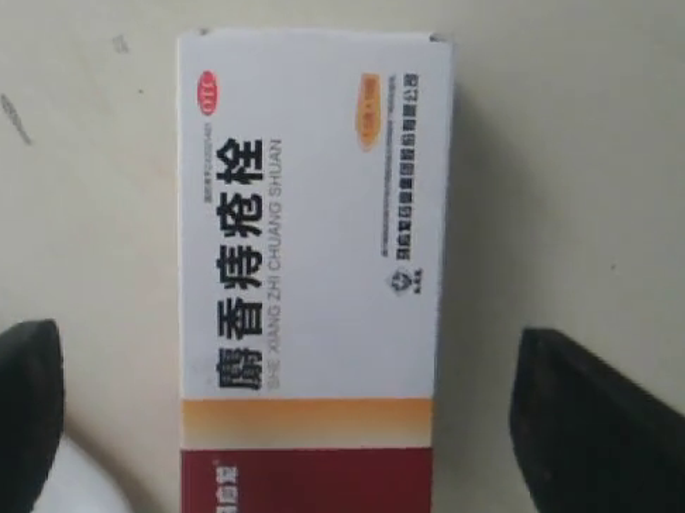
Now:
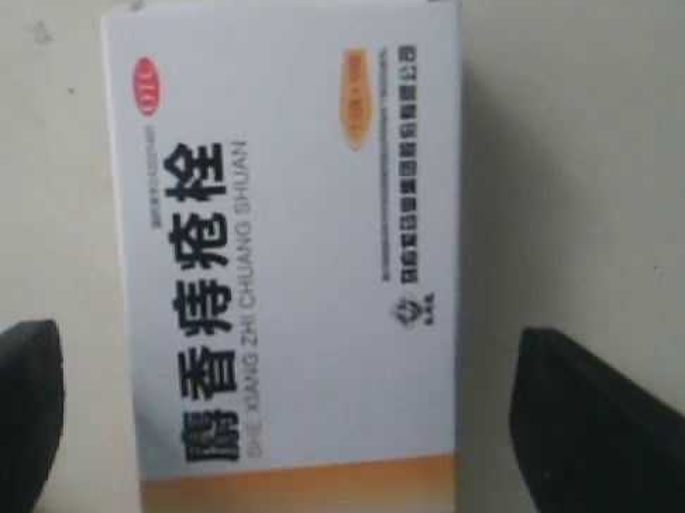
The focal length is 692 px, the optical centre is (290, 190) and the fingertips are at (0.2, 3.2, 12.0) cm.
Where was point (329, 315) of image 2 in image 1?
[338, 280]
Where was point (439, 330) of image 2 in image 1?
[424, 298]
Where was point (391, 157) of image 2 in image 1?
[394, 159]
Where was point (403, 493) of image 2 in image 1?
[390, 427]
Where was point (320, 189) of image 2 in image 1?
[337, 181]
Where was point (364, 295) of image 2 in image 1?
[366, 266]
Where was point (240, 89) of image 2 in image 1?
[279, 99]
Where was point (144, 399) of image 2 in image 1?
[190, 335]
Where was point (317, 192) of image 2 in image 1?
[335, 183]
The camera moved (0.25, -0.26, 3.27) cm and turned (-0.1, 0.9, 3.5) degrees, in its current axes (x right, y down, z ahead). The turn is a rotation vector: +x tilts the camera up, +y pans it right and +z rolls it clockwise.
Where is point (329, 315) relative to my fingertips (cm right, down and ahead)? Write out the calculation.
Match in image 1: (338, 280)
Lens distortion: small
Without the rotation = (338, 280) rotated by (0.1, -0.9, -3.5) degrees = (332, 276)
Parallax in y = 276 - 315 = -39 px
Pixels from centre = 276 - 190 = 86 px
Depth = (focal length * move down - pixels from centre * move ahead) / parallax = (692 * (-0.26) - 86 * 3.27) / (-39) = (-179.92 - 281.22) / (-39) = -461.14 / (-39) = 11.8 cm
Right of the camera = (x - centre x) * depth / focal length = (329 - 290) * 11.8 / 692 = 0.7 cm
Down from the camera = (y - centre y) * depth / focal length = (315 - 190) * 11.8 / 692 = 2.1 cm
Offset = (right, down, depth) - fingertips = (0.7, 2.1, 11.8) - (0.2, 3.2, 12.0) = (0.5, -1.1, -0.2) cm
Between the fingers? maybe
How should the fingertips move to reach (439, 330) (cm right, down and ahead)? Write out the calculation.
Match in image 1: (424, 298)
Lens distortion: small
Without the rotation = (424, 298) rotated by (0.1, -0.9, -3.5) degrees = (419, 288)
Parallax in y = 288 - 330 = -42 px
Pixels from centre = 288 - 190 = 98 px
Depth = (focal length * move down - pixels from centre * move ahead) / parallax = (692 * (-0.26) - 98 * 3.27) / (-42) = (-179.92 - 320.46) / (-42) = -500.38 / (-42) = 11.9 cm
Right of the camera = (x - centre x) * depth / focal length = (439 - 290) * 11.9 / 692 = 2.6 cm
Down from the camera = (y - centre y) * depth / focal length = (330 - 190) * 11.9 / 692 = 2.4 cm
Offset = (right, down, depth) - fingertips = (2.6, 2.4, 11.9) - (0.2, 3.2, 12.0) = (2.4, -0.8, -0.1) cm
Between the fingers? maybe
